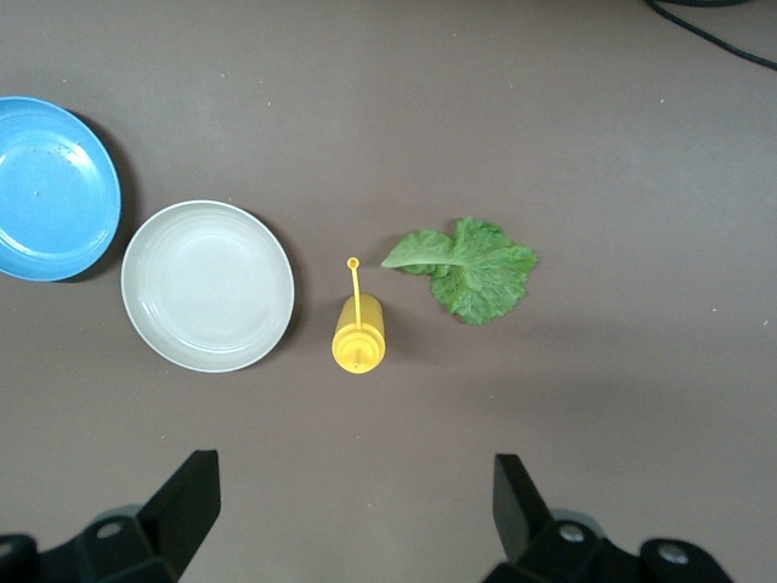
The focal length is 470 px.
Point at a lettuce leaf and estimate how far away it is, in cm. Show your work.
Pixel: (476, 267)
Edges: (419, 231), (518, 300)
Span in the image = √((518 - 419)² + (300 - 231)²) = 121 px
True span ≈ 14.1 cm
Distance = focal length · true span / span in the image = 470 · 14.1 / 121 = 54.8 cm
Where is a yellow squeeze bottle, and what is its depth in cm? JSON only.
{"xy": [359, 340], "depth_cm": 41.0}
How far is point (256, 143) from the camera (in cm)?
52.4
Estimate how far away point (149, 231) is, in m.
0.52
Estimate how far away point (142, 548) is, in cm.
10.2
